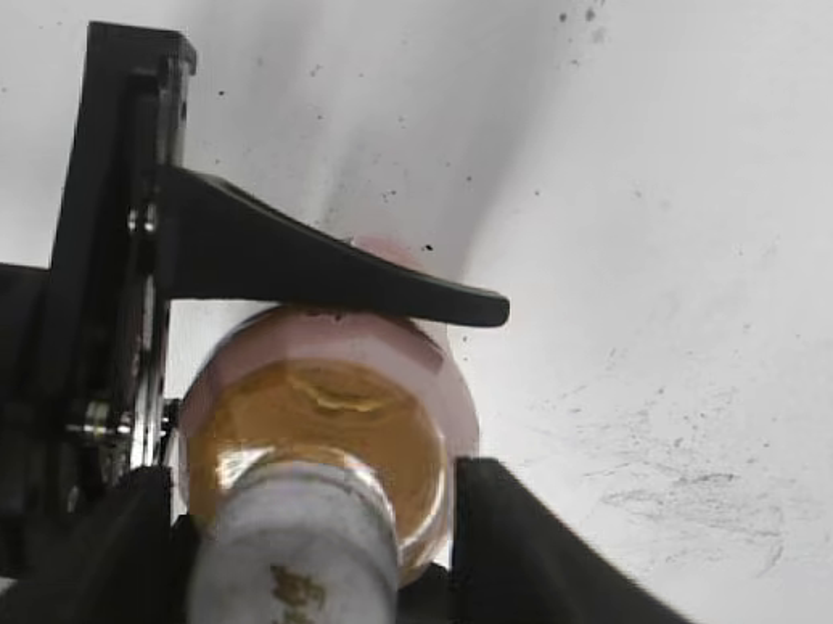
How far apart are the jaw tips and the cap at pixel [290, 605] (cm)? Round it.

3 cm

